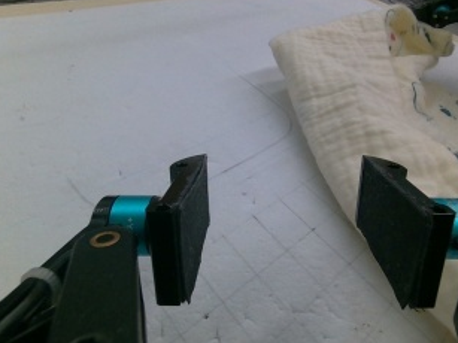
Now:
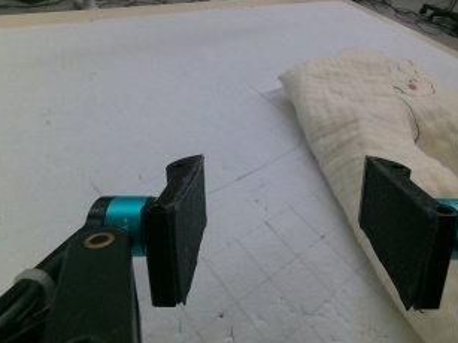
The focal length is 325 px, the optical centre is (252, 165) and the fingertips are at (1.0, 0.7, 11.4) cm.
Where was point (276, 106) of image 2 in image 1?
[264, 94]
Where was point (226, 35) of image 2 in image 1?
[212, 22]
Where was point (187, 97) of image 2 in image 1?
[170, 88]
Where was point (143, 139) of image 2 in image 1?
[124, 133]
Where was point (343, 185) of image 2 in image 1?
[338, 173]
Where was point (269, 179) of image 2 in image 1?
[257, 171]
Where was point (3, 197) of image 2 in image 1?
out of view
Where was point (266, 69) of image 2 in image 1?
[253, 55]
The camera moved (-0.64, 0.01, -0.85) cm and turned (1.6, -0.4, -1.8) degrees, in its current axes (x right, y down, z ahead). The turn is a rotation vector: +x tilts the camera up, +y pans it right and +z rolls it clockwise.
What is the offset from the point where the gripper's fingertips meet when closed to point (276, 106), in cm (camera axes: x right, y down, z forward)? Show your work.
Match in image 1: (264, 94)
Lens distortion: small
Corrected for the turn = (264, 94) rotated by (-1.6, 0.4, 1.8) degrees = (268, 104)
Shift in x = 268 - 276 = -8 px, too small to triangulate
Depth ≈ 25.7 cm
Right of the camera = (x - centre x) · depth / focal length = (276 - 252) · 25.7 / 325 = 1.9 cm
Down from the camera = (y - centre y) · depth / focal length = (106 - 165) · 25.7 / 325 = -4.7 cm
Offset = (right, down, depth) - fingertips = (1.9, -4.7, 25.7) - (1.0, 0.7, 11.4) = (0.9, -5.4, 14.3) cm
Between the fingers? no
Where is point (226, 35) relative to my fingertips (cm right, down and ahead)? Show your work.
Match in image 1: (212, 22)
Lens distortion: small
Corrected for the turn = (212, 22) rotated by (-1.6, 0.4, 1.8) degrees = (219, 32)
Shift in x = 219 - 226 = -7 px, too small to triangulate
Depth ≈ 33.7 cm
Right of the camera ≈ -2.8 cm
Down from the camera ≈ -13.6 cm
Offset = (right, down, depth) - fingertips = (-2.8, -13.6, 33.7) - (1.0, 0.7, 11.4) = (-3.8, -14.3, 22.3) cm
Between the fingers? no
